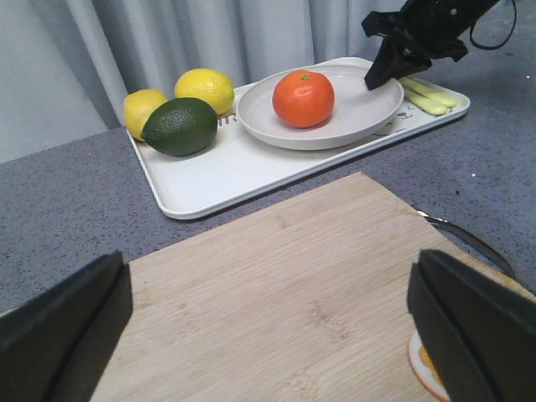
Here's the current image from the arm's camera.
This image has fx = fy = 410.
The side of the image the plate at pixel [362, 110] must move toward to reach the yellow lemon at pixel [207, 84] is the left.
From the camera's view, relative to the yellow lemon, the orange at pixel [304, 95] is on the right.
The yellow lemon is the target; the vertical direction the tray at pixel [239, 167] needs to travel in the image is up.
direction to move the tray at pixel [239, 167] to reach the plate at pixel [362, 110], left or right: right
